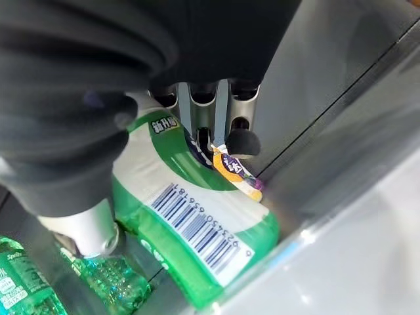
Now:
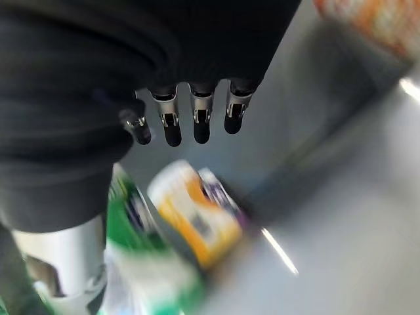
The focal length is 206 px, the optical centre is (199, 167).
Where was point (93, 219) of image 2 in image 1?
on the gripper
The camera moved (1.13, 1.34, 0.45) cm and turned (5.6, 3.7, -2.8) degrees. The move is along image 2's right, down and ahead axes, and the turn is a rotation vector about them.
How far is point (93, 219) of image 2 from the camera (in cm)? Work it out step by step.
Match in image 1: it moves with the camera, so can't triangulate
Depth by eye ≈ 6.8 cm
